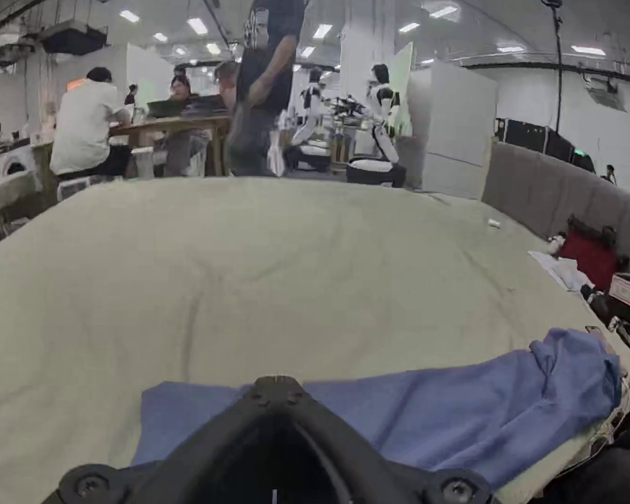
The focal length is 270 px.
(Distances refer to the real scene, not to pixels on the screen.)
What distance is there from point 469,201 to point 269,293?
120.7cm

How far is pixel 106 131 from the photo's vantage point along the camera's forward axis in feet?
3.959

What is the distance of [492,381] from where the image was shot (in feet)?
0.841

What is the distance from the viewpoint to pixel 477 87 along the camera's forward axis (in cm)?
257.1

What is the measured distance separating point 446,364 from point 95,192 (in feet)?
3.994

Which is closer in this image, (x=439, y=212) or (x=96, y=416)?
(x=96, y=416)

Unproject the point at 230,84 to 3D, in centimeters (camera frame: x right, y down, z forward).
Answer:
(-65.3, -142.7, 188.4)

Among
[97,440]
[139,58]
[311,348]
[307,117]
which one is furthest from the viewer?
[139,58]

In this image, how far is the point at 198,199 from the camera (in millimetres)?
743

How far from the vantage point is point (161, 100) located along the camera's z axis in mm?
1643

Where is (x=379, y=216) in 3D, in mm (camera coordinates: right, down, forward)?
(187, -103, 758)

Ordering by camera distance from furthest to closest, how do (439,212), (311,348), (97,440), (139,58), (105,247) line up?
(139,58)
(439,212)
(105,247)
(311,348)
(97,440)

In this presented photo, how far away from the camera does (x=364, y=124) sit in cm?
349.4

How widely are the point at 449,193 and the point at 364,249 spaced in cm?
325.9

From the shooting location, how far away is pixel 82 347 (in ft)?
0.711

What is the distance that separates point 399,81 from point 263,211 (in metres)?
3.687

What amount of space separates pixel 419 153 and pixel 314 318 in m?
3.415

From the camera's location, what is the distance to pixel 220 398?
0.211 metres

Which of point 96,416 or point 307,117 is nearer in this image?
point 96,416

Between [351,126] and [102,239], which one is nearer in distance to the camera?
[102,239]

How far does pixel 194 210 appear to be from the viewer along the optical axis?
2.135 ft

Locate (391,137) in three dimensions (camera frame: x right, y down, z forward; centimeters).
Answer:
(95.2, -137.7, 298.3)

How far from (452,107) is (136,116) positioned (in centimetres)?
330.6
